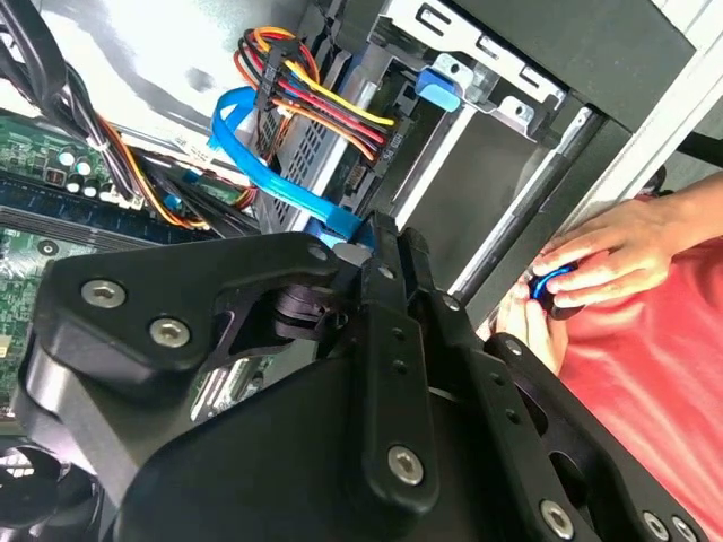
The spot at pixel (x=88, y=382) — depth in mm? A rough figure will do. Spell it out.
Sixty-nine millimetres.
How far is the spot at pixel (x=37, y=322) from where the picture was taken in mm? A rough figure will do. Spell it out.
Sixty-nine millimetres.
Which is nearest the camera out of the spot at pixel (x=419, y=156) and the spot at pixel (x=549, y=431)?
The spot at pixel (x=549, y=431).
